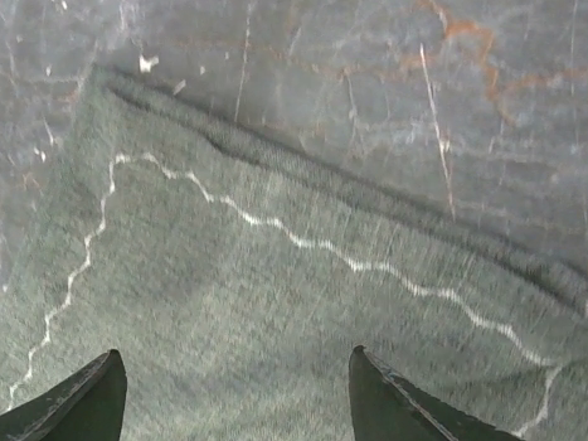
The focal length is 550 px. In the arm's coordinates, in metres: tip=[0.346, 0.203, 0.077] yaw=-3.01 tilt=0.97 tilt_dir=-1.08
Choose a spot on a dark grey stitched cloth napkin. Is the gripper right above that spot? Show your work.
Dark grey stitched cloth napkin: pixel (219, 261)
Going straight down, the gripper lands at: (320, 344)
Gap right in the picture: about -0.045 m
Gap up in the picture: about 0.033 m
Picture right, in the arm's axes = (cos(yaw), sin(yaw)) = (cos(-3.01), sin(-3.01)) = (-0.991, -0.131)
Picture up, in the arm's axes = (-sin(yaw), cos(yaw)) = (0.131, -0.991)
Move = gap right * picture right + gap up * picture up = -0.045 * (-0.991, -0.131) + 0.033 * (0.131, -0.991) = (0.049, -0.027) m
New position = tip + move = (0.346, 0.203) + (0.049, -0.027) = (0.395, 0.176) m
Distance to move = sqrt(0.049^2 + (-0.027)^2) = 0.056 m
Lined up (within 0.02 m)? 0.056 >= 0.02, so no
